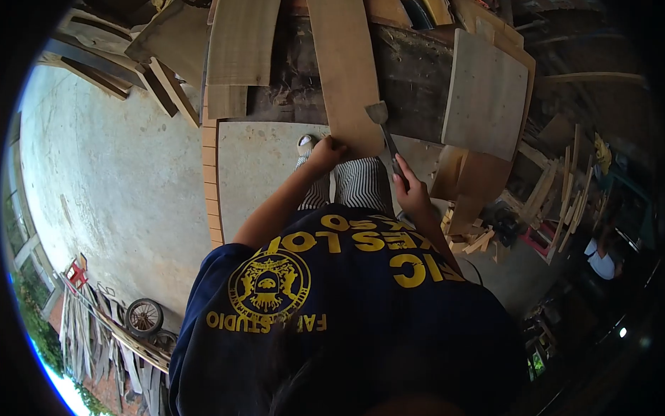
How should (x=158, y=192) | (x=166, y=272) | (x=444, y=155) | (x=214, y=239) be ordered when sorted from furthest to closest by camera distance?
1. (x=166, y=272)
2. (x=158, y=192)
3. (x=214, y=239)
4. (x=444, y=155)

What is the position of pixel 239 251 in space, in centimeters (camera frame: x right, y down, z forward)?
(-14.6, 6.7, 31.6)

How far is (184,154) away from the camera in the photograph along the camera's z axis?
1197 mm

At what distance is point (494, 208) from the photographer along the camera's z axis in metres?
1.320

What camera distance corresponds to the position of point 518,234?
1.565 meters

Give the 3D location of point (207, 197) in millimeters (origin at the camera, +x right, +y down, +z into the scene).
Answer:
(-354, -29, 547)

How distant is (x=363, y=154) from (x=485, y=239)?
5.686 feet

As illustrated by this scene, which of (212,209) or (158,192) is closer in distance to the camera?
(212,209)

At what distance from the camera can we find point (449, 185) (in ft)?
1.845

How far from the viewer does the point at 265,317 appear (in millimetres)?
170

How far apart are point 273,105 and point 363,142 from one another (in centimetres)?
23.3

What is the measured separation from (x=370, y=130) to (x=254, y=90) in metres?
0.291

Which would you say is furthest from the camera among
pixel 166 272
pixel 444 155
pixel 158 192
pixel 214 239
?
pixel 166 272

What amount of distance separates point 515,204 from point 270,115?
1.581 metres

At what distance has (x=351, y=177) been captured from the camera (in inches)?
30.11

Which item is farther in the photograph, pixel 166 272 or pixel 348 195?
pixel 166 272

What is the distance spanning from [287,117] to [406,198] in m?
0.328

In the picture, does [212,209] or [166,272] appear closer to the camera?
[212,209]

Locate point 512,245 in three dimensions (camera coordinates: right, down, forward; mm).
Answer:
(1858, 388, 1656)

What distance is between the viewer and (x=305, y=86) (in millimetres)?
443

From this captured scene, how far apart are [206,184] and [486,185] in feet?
2.679

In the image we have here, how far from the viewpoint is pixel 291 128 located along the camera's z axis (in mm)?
1178

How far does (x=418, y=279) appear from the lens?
199mm
